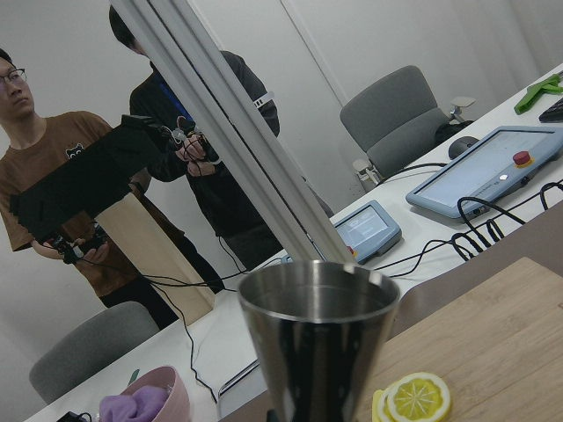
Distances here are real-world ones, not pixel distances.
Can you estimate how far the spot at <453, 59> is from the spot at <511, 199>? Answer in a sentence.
The spot at <511, 199> and the spot at <453, 59> are 1.95 m apart.
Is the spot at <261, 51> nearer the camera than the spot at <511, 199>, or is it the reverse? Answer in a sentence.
In this photo, of the spot at <261, 51> and the spot at <511, 199>, the one closer to the camera is the spot at <511, 199>.
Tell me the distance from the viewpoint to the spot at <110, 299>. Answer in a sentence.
The camera is separated from the spot at <110, 299> by 1.58 m.
